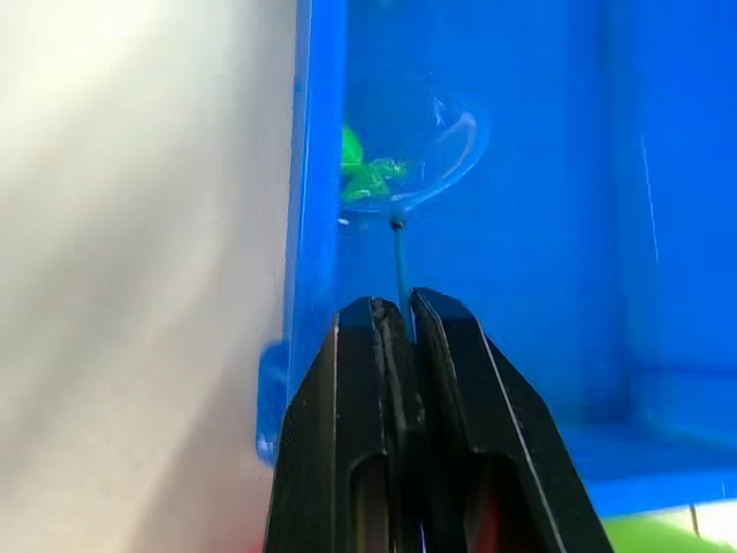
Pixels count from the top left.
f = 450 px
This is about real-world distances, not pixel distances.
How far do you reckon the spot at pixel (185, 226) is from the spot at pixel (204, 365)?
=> 5.0 centimetres.
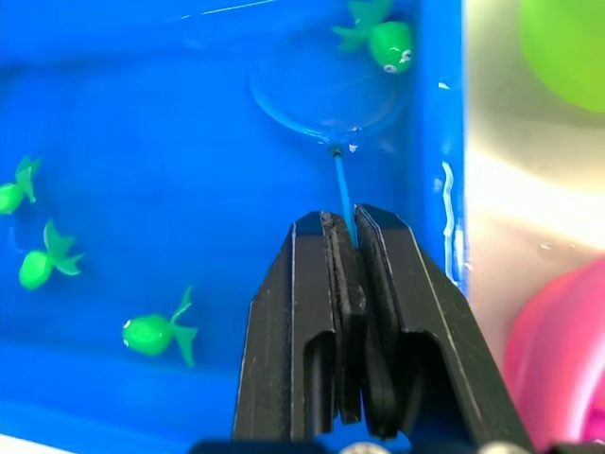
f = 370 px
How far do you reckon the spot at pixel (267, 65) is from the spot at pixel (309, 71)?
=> 2.2 centimetres.
